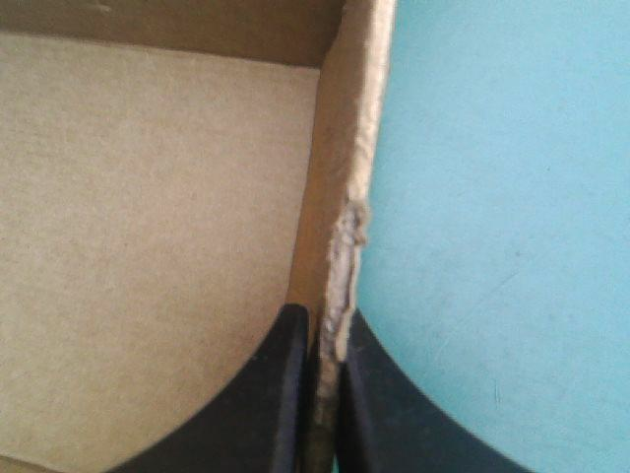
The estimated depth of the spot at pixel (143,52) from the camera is 187 mm.
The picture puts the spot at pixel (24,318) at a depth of 186 mm.
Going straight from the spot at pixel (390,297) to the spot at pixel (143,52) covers 135 mm.
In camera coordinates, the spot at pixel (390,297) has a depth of 196 mm.
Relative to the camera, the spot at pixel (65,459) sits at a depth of 181 mm.
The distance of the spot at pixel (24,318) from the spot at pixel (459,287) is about 168 mm.
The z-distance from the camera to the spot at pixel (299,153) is 181 mm.
